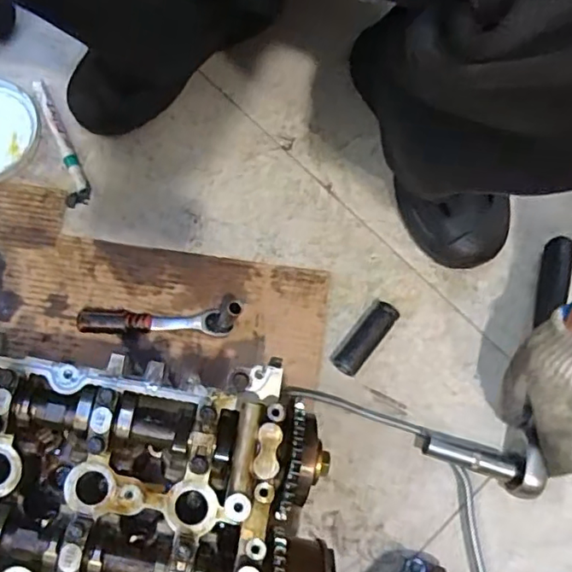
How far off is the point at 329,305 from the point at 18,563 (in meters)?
0.36

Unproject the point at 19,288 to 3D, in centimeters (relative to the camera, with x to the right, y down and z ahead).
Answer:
(-27.6, 0.2, 54.8)

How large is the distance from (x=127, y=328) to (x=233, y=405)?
0.17m

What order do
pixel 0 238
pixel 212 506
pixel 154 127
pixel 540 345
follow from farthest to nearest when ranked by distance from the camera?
pixel 154 127 > pixel 0 238 > pixel 540 345 > pixel 212 506

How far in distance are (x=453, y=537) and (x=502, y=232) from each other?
298mm

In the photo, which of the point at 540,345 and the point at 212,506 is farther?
the point at 540,345

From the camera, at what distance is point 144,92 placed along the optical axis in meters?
0.57

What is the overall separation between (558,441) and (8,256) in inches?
21.45

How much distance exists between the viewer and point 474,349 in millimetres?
593

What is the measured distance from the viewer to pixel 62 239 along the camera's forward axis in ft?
1.86

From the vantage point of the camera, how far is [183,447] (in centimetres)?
39.6

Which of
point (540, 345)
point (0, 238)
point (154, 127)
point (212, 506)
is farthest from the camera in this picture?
point (154, 127)

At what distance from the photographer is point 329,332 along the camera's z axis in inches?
22.78

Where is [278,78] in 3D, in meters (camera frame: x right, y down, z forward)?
(-0.013, -0.231, 0.657)

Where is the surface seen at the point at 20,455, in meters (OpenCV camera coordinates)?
(-0.202, 0.129, 0.395)

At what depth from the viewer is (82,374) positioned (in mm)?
417

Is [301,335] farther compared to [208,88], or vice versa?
[208,88]

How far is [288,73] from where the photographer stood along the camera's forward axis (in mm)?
659

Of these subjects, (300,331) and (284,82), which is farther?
(284,82)

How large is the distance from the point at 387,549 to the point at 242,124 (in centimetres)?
45.5

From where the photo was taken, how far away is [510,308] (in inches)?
24.19

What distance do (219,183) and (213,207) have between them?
0.03 m

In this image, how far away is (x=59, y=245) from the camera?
566 millimetres
